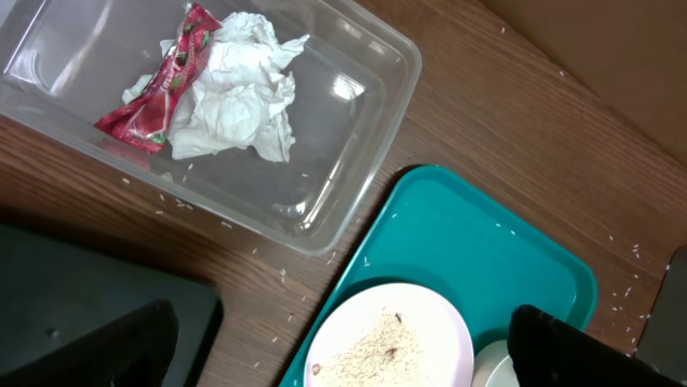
Which sideways error, right or left from the camera's view, does the red wrapper at (136, 124) have when the gripper is the reference?
1. right
2. left
-> 2. left
On which side should I place a label so it stays clear of the red wrapper at (136, 124), right or left?
1. left
2. right
-> 2. right
